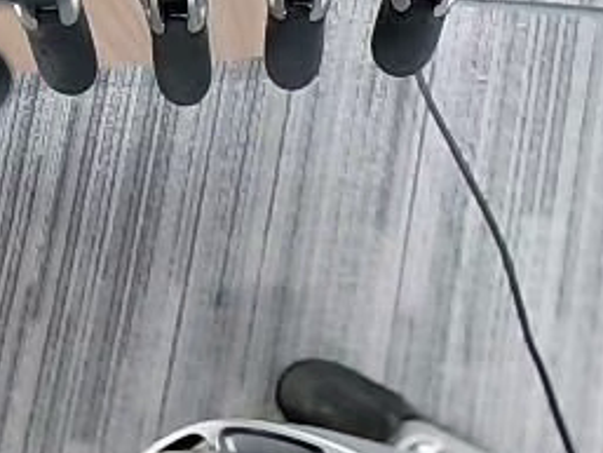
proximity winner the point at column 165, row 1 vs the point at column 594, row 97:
the point at column 165, row 1
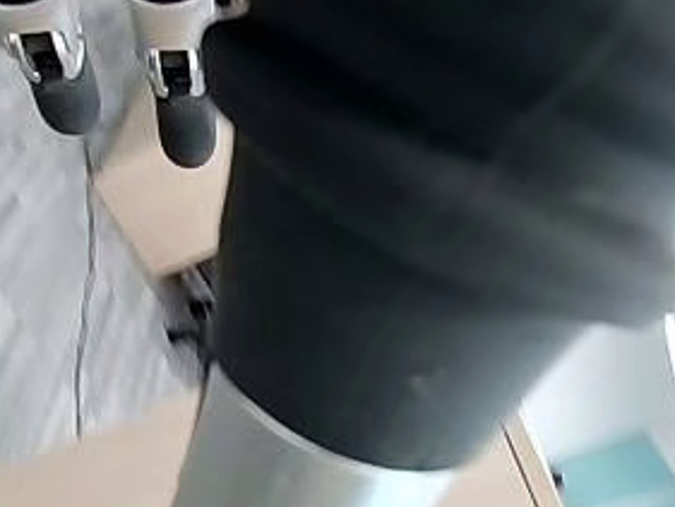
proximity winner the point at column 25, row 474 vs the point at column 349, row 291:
the point at column 349, row 291
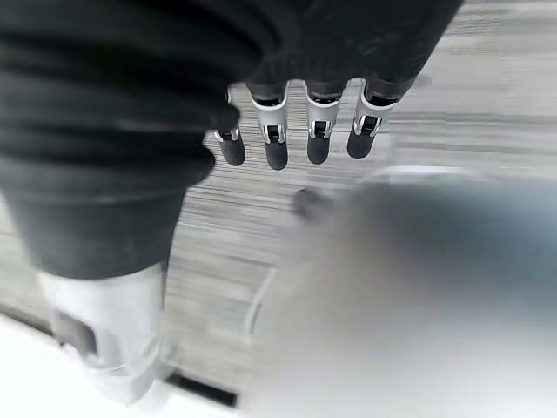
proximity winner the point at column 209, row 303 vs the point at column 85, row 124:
the point at column 85, row 124
